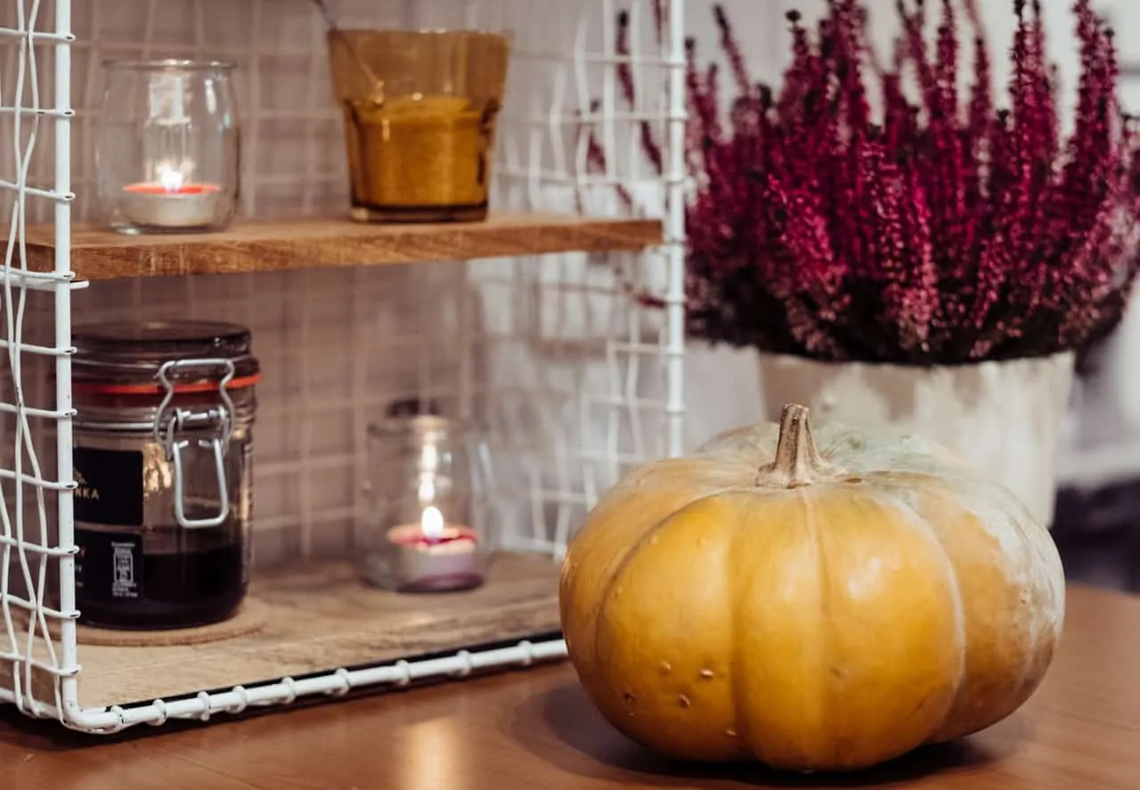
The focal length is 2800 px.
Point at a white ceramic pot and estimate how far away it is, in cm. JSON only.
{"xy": [945, 411], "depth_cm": 141.7}
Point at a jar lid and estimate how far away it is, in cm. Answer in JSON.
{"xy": [158, 348], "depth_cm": 129.1}
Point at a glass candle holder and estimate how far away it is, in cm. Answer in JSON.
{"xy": [418, 121], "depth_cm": 135.6}
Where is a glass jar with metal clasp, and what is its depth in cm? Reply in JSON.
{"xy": [162, 472], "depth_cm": 130.1}
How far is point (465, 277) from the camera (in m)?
1.580
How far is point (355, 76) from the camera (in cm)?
136.0
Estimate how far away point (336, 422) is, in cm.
153.1
